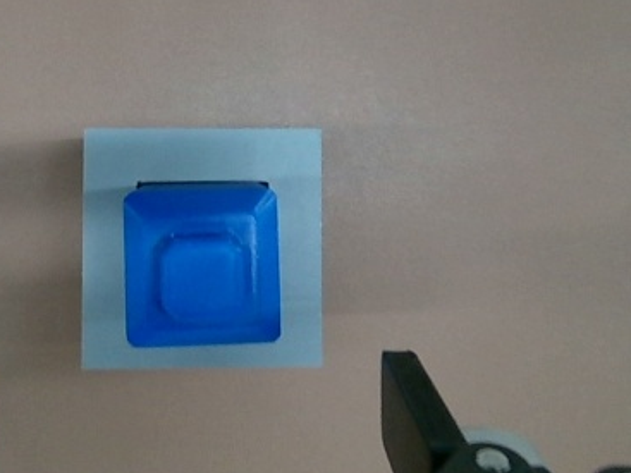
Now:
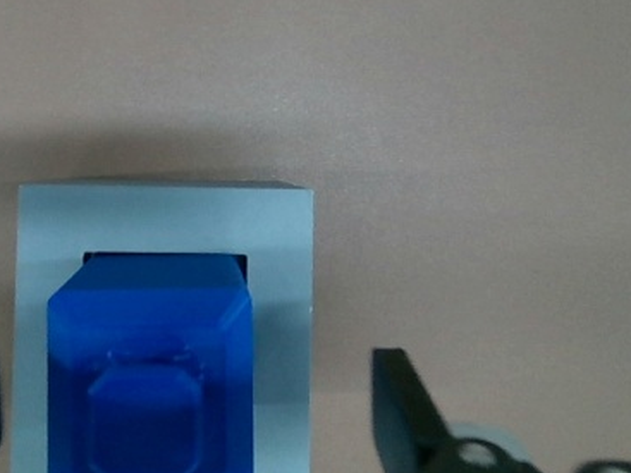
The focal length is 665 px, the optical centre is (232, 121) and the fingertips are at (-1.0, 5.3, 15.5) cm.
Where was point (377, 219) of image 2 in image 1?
[375, 166]
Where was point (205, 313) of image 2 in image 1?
[243, 206]
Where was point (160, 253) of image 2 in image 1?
[199, 181]
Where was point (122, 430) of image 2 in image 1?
[185, 286]
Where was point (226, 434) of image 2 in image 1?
[259, 292]
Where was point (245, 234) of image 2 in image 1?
[267, 166]
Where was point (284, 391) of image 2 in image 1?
[302, 294]
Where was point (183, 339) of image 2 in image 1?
[226, 222]
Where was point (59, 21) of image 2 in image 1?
[99, 2]
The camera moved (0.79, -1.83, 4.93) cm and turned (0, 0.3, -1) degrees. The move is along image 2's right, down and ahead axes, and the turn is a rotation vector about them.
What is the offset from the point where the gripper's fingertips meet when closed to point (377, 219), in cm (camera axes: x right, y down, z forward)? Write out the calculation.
In image 1: (375, 166)
Lens distortion: small
Corrected for the turn = (375, 166) rotated by (0, -0.3, 1) degrees = (371, 168)
Parallax in y = 168 - 219 = -51 px
Pixels from centre = 168 - 121 = 47 px
Depth = (focal length * move down - pixels from centre * move ahead) / parallax = (665 * (-1.83) - 47 * 4.93) / (-51) = (-1216.95 - 231.71) / (-51) = -1448.66 / (-51) = 28.4 cm
Right of the camera = (x - centre x) * depth / focal length = (377 - 232) * 28.4 / 665 = 6.2 cm
Down from the camera = (y - centre y) * depth / focal length = (219 - 121) * 28.4 / 665 = 4.2 cm
Offset = (right, down, depth) - fingertips = (6.2, 4.2, 28.4) - (-1.0, 5.3, 15.5) = (7.2, -1.1, 12.9) cm
If I closed now, would that point be between the fingertips? no
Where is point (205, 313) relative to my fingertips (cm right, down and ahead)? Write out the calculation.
In image 1: (243, 206)
Lens distortion: small
Corrected for the turn = (243, 206) rotated by (0, -0.3, 1) degrees = (238, 206)
Parallax in y = 206 - 313 = -107 px
Pixels from centre = 206 - 121 = 85 px
Depth = (focal length * move down - pixels from centre * move ahead) / parallax = (665 * (-1.83) - 85 * 4.93) / (-107) = (-1216.95 - 419.05) / (-107) = -1636 / (-107) = 15.3 cm
Right of the camera = (x - centre x) * depth / focal length = (205 - 232) * 15.3 / 665 = -0.6 cm
Down from the camera = (y - centre y) * depth / focal length = (313 - 121) * 15.3 / 665 = 4.4 cm
Offset = (right, down, depth) - fingertips = (-0.6, 4.4, 15.3) - (-1.0, 5.3, 15.5) = (0.4, -0.9, -0.2) cm
If I closed now, would that point be between the fingertips? yes
